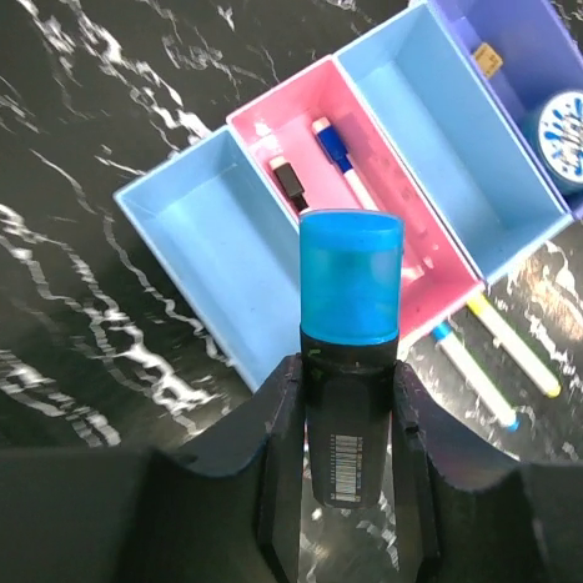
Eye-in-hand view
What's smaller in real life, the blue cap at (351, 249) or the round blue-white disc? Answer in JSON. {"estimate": "blue cap"}
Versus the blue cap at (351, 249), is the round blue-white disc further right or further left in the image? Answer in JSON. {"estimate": "right"}
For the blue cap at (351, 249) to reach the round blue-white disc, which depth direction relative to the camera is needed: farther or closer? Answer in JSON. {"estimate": "farther"}
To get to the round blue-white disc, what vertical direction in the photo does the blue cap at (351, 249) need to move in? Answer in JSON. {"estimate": "up"}
